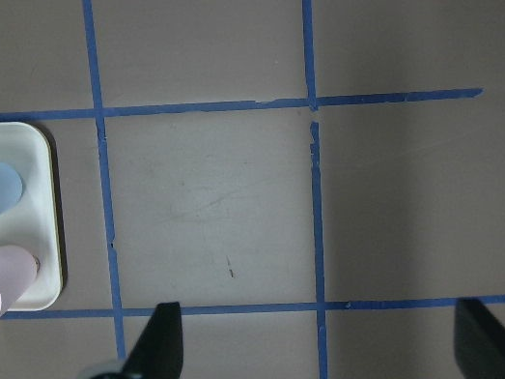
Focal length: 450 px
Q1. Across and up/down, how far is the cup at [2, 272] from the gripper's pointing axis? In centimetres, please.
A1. Shift 30.1 cm to the left and 10.3 cm down.

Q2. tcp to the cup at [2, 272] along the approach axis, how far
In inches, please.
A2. Around 11.3 in forward.

